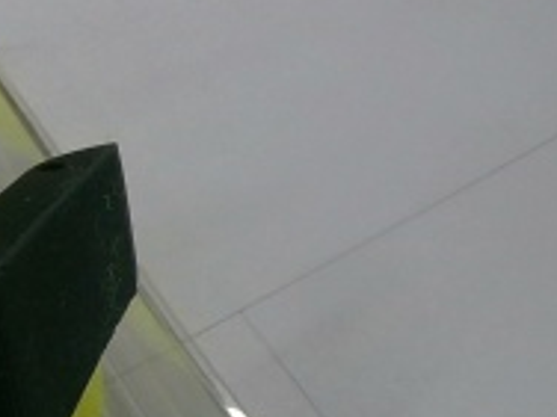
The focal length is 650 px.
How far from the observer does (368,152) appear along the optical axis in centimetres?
27.0

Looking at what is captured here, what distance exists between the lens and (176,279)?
8.60 inches

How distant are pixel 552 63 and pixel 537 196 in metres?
0.106

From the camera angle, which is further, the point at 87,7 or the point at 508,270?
the point at 87,7

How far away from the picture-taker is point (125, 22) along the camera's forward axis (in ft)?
1.021

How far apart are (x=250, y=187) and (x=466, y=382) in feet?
0.351

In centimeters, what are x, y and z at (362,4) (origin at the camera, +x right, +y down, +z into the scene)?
(4.6, -10.9, 34.6)

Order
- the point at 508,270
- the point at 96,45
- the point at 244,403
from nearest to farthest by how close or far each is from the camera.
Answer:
the point at 244,403, the point at 508,270, the point at 96,45

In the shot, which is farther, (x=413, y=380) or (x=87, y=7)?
(x=87, y=7)

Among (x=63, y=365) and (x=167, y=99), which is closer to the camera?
(x=63, y=365)

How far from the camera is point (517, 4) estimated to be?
367 millimetres

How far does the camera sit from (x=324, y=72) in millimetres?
303

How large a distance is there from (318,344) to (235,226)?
0.181 feet

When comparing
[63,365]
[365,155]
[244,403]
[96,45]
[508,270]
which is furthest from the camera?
[96,45]

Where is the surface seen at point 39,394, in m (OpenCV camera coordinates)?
(-0.027, 0.021, 0.075)

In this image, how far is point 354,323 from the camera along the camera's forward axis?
0.213m

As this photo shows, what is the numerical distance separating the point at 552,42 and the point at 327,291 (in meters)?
0.220

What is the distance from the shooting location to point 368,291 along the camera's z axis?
22.2cm

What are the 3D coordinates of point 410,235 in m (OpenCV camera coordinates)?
(0.051, 0.010, 0.241)

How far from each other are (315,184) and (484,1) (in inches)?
7.35

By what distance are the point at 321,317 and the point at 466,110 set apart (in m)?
0.138

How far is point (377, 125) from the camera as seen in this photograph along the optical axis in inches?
11.09

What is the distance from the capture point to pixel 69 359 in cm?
8.2
